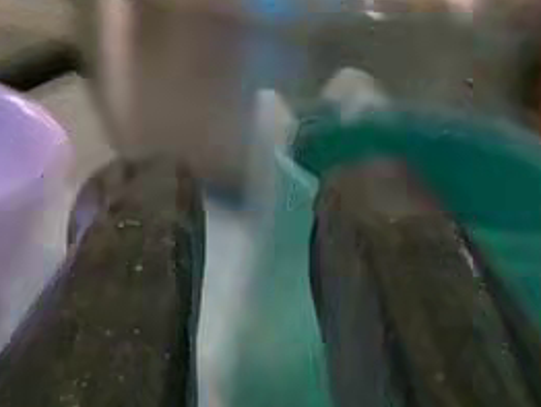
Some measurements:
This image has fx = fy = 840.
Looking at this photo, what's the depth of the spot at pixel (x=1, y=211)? 7.8 inches
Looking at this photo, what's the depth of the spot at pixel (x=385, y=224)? 3.0 inches
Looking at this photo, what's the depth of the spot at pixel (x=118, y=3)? 14.0 inches
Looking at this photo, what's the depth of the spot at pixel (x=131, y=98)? 15.2 inches
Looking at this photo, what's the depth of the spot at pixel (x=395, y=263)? 2.8 inches
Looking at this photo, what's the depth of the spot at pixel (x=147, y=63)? 14.4 inches
